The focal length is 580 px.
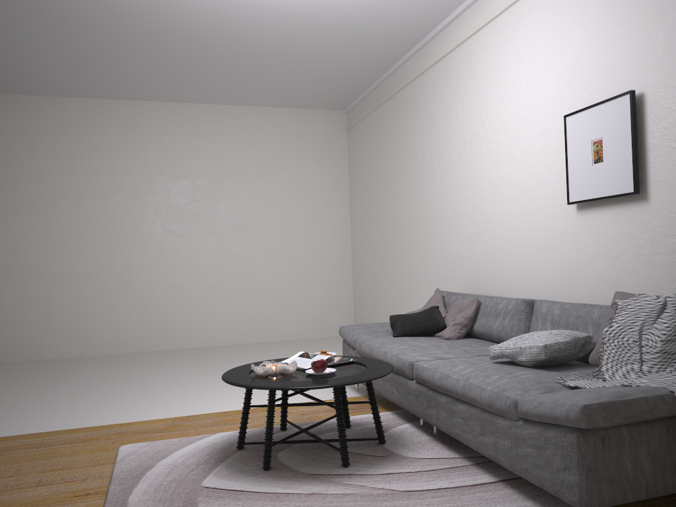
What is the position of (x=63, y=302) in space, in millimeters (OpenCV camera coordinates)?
(-3647, 587, 7166)

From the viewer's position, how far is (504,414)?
8.25 feet

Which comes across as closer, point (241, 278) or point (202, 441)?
point (202, 441)

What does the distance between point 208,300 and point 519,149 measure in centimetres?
483

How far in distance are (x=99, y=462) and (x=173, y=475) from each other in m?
0.56

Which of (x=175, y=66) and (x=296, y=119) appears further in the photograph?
(x=296, y=119)

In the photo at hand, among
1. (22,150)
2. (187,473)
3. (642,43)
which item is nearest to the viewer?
(187,473)

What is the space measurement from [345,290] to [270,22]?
4075mm

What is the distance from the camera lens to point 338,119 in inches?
329

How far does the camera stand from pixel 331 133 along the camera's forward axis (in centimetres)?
830

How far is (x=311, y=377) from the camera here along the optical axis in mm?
3047

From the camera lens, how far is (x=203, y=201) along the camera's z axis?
7725 millimetres

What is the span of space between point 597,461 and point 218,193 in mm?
6506

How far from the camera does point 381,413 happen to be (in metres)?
3.90

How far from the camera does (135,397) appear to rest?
4.77 metres

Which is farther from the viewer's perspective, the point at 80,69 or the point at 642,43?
the point at 80,69

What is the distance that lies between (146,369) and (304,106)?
160 inches

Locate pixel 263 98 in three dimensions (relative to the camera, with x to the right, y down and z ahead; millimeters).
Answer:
(-1268, -2026, 7590)

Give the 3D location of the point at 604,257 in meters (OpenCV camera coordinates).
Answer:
(1.47, 0.02, 3.55)

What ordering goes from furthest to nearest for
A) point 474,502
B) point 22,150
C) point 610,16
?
point 22,150
point 610,16
point 474,502

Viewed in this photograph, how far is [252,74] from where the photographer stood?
6659 millimetres

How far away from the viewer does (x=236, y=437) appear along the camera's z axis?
348 cm

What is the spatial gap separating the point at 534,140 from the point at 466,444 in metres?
2.29
